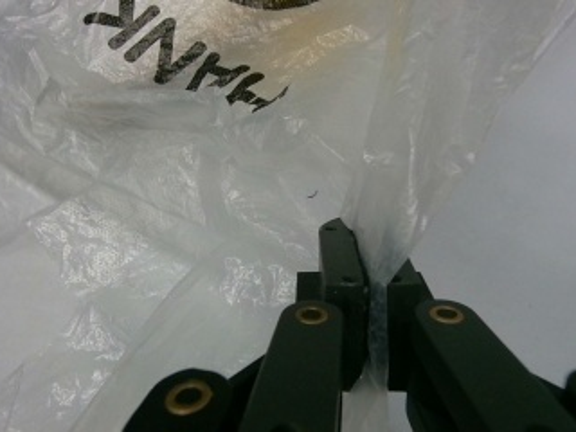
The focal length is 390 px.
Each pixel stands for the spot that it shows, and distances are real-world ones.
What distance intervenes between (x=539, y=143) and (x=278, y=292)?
0.125 meters

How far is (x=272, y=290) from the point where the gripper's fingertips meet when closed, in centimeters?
4.0

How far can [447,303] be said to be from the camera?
2.71 inches

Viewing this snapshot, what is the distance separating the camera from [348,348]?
0.252ft

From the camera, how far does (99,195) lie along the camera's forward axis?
0.182m

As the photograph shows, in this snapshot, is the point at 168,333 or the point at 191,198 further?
the point at 191,198

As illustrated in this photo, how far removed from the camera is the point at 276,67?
0.197m

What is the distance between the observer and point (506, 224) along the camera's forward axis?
0.470 feet

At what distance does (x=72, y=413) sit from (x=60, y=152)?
128 millimetres

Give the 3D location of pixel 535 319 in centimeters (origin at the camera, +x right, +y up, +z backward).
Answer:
(8.3, -3.5, -12.6)

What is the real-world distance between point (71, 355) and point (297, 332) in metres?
0.108

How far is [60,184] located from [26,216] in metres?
0.021

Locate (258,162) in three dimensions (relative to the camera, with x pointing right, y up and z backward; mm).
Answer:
(-13, 24, -177)

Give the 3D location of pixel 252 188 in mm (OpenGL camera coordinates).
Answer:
(-15, 12, -171)

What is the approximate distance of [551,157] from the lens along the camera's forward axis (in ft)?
0.501

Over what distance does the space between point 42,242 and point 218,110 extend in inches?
3.86

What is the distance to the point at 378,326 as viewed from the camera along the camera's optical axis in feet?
0.254

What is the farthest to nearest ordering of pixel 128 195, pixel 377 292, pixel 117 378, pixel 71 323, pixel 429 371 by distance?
pixel 128 195 → pixel 71 323 → pixel 117 378 → pixel 377 292 → pixel 429 371

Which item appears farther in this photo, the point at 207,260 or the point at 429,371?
the point at 207,260

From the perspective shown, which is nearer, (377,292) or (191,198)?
(377,292)

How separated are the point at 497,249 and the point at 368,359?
87 mm

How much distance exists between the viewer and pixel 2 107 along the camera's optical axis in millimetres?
217

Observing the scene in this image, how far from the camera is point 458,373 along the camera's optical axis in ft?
0.172

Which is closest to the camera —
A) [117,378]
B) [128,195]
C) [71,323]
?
[117,378]

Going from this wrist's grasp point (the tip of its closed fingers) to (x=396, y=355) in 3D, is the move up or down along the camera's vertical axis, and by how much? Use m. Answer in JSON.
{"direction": "down", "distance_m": 0.020}

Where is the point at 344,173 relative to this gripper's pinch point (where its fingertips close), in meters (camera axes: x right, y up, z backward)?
(0.008, 0.024, -0.053)

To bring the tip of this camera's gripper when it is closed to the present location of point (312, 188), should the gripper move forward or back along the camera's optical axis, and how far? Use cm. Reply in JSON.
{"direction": "forward", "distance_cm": 5.5}
